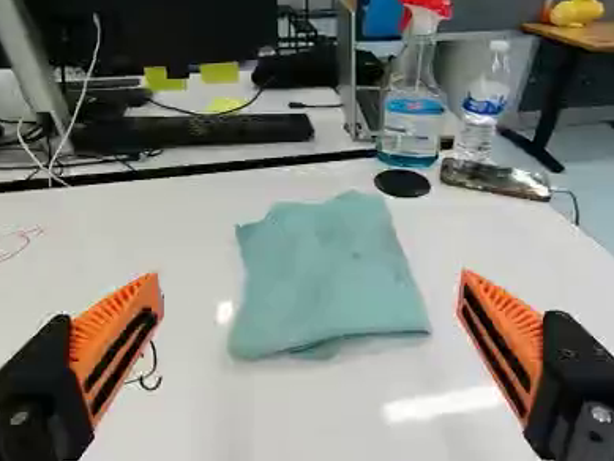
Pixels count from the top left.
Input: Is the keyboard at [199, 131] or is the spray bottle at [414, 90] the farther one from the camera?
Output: keyboard
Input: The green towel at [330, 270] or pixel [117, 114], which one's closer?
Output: green towel at [330, 270]
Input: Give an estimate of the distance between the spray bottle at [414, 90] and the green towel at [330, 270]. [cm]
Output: 34.1
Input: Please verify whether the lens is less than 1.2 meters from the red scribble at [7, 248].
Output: yes
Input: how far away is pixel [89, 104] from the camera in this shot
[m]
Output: 0.765
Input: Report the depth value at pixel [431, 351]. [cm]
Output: 36.7
